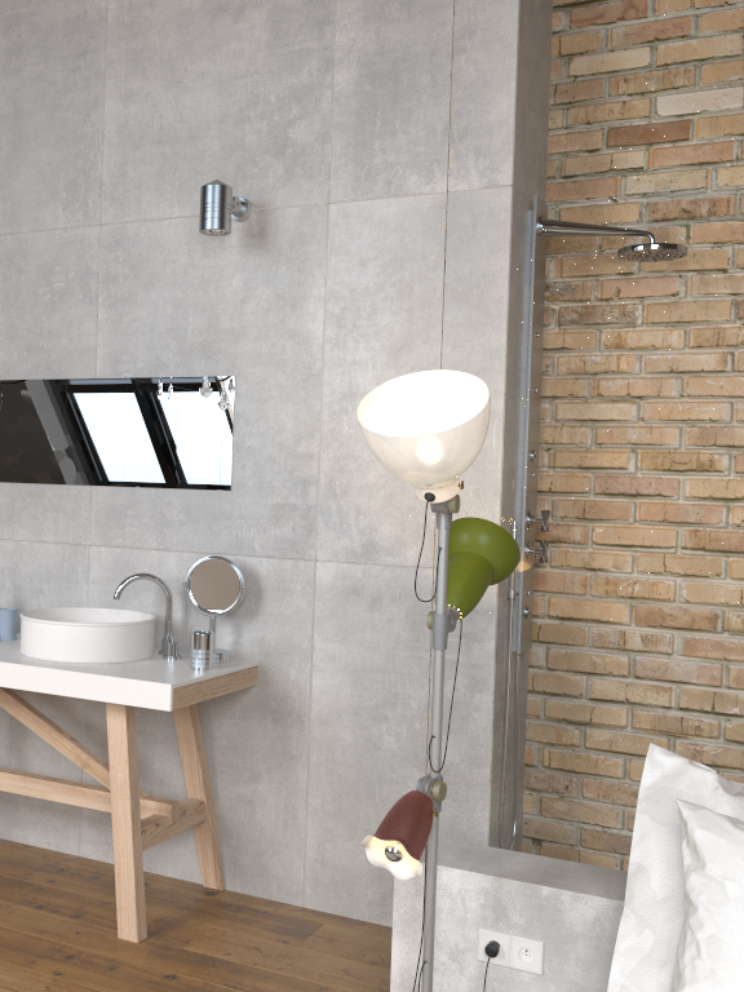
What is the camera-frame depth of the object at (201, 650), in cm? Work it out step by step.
Edge pixels: (202, 630), (202, 671)
Physical span across the line of sight: about 12.6 cm
Span in the image = 671 - 630 = 41 px
Focal length: about 1150 px
Depth = focal length * physical span / span in the image = 1150 * 12.6 / 41 = 353.4 cm
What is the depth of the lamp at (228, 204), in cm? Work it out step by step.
Edge pixels: (219, 180), (219, 235)
Physical span across the line of sight: about 17.6 cm
Span in the image = 235 - 180 = 55 px
Depth = focal length * physical span / span in the image = 1150 * 17.6 / 55 = 368.0 cm
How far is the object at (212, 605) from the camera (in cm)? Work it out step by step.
Edge pixels: (186, 576), (219, 661)
Physical span across the line of sight: about 29.1 cm
Span in the image = sqrt((219 - 186)^2 + (661 - 576)^2) = 91 px
Depth = focal length * physical span / span in the image = 1150 * 29.1 / 91 = 367.7 cm
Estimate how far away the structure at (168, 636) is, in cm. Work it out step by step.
Edge pixels: (119, 584), (179, 656)
Physical span across the line of sight: about 31.0 cm
Span in the image = sqrt((179 - 119)^2 + (656 - 584)^2) = 94 px
Depth = focal length * physical span / span in the image = 1150 * 31.0 / 94 = 379.3 cm
